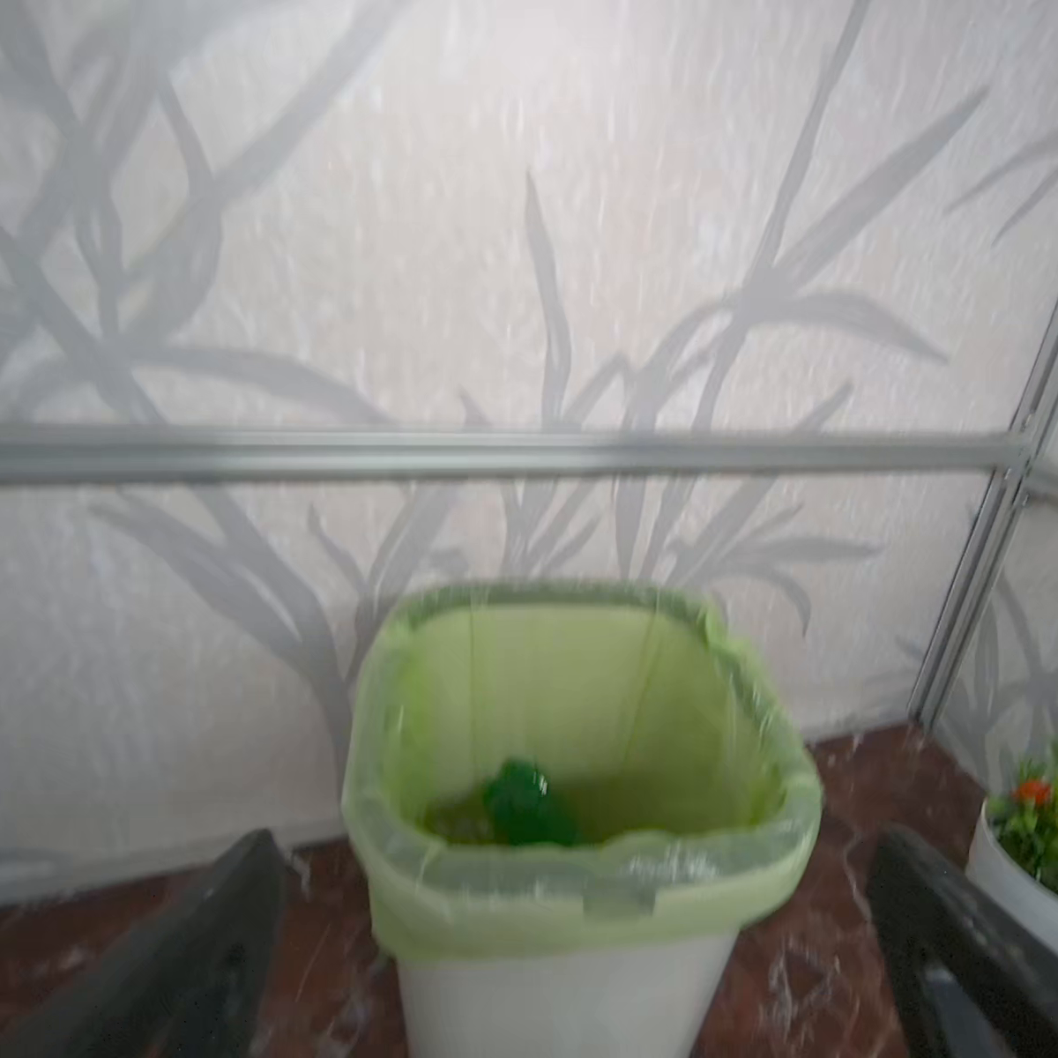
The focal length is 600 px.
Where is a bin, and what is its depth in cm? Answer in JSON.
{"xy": [560, 953], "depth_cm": 25.9}
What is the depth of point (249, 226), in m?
0.428
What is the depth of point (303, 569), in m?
0.536
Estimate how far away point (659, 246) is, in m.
0.526
